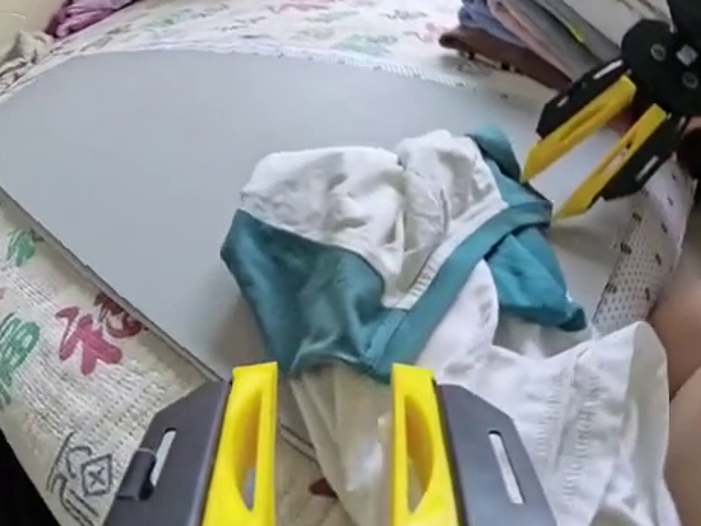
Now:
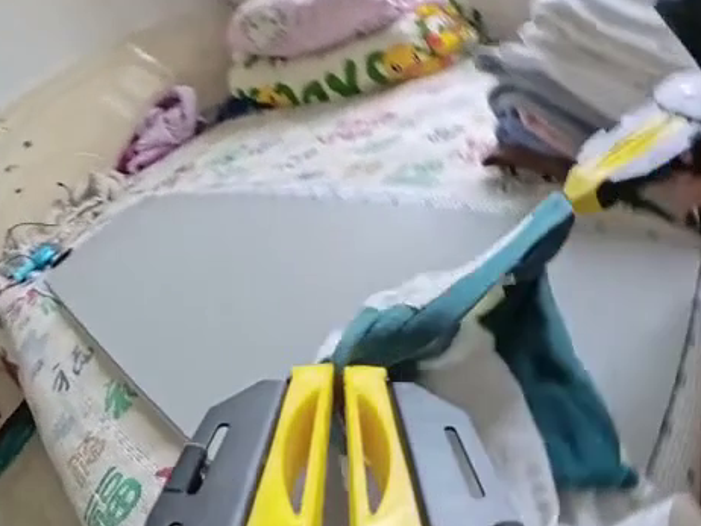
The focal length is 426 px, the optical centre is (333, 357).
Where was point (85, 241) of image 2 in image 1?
[3, 102]
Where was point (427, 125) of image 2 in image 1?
[387, 6]
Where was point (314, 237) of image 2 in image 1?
[253, 87]
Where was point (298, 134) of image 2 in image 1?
[246, 3]
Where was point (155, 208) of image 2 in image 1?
[83, 67]
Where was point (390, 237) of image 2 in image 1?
[335, 91]
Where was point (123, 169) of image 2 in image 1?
[52, 31]
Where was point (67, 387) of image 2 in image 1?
out of view
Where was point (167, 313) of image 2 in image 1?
[85, 156]
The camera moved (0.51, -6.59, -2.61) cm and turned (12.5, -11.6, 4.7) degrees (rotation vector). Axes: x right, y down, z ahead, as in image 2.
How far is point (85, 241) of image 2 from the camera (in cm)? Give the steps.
In image 1: (3, 102)
Lens distortion: too large to triangulate
Estimated depth ≈ 122.1 cm
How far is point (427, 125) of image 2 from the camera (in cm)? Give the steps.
In image 1: (387, 6)
Lens distortion: too large to triangulate
Estimated depth ≈ 85.6 cm
